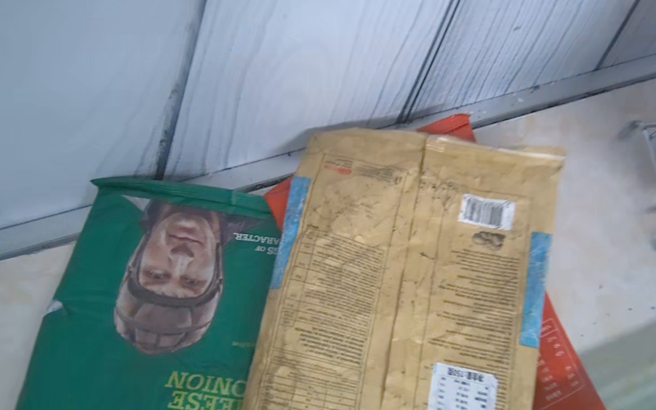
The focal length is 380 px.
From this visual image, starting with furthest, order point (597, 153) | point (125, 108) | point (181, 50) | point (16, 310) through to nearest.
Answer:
point (597, 153), point (16, 310), point (125, 108), point (181, 50)

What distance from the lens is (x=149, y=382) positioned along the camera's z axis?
271mm

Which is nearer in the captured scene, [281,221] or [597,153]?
[281,221]

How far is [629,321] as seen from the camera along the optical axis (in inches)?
11.20

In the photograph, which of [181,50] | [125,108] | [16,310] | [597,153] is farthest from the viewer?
[597,153]

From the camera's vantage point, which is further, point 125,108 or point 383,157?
point 383,157

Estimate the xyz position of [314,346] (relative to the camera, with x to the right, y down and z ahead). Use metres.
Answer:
(-0.009, 0.099, 0.273)

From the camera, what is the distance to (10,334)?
29.3 centimetres

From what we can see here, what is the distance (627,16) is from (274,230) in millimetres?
366

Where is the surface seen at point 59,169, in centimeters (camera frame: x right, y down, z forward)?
(-17.6, -1.9, 29.0)

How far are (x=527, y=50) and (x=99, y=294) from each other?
0.394 meters

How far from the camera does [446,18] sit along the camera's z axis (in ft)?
0.913

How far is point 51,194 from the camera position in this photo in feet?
1.009

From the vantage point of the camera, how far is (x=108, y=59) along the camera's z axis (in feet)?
0.769

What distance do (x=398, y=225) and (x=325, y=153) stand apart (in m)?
0.083

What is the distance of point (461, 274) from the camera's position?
0.918 feet

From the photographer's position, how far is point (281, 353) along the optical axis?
0.886 feet

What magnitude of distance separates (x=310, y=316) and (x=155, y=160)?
157mm

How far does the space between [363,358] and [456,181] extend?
0.154 meters

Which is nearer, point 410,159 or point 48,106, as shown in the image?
point 48,106

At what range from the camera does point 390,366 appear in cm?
25.4

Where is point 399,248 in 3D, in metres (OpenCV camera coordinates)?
(0.058, 0.034, 0.292)

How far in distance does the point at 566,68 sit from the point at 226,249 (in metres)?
0.368
